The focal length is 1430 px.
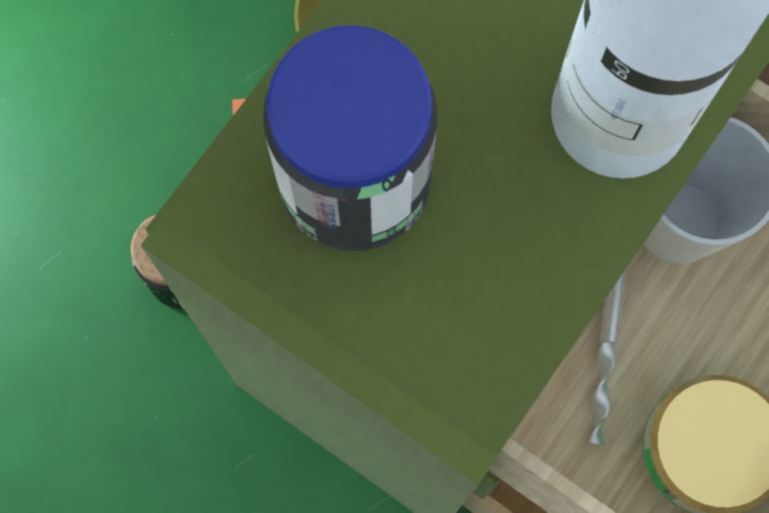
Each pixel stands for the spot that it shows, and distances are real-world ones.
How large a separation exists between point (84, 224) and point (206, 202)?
0.557m

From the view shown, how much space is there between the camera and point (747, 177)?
0.879 meters

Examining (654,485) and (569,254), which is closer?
(569,254)

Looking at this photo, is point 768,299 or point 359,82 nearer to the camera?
point 359,82

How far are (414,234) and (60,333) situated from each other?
59.9 cm

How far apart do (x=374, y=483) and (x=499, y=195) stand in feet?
1.733

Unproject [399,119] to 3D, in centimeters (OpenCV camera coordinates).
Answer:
(0.7, -6.2, 65.0)

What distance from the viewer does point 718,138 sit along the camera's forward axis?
2.858 feet

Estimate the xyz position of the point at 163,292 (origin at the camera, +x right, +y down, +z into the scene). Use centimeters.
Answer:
(-18.7, 3.0, 120.9)

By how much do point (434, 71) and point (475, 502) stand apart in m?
0.455

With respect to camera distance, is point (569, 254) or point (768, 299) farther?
point (768, 299)

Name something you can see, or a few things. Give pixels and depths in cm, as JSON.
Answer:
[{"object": "can", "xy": [710, 445], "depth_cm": 86.9}, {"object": "jar", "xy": [352, 136], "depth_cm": 64.8}]

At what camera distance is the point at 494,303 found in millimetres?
759

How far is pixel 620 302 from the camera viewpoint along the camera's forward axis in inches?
36.00

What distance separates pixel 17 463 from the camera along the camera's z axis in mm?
1251

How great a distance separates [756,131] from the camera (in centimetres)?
87.9

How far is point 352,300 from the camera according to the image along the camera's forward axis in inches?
29.91

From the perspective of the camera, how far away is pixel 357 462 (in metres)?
1.152
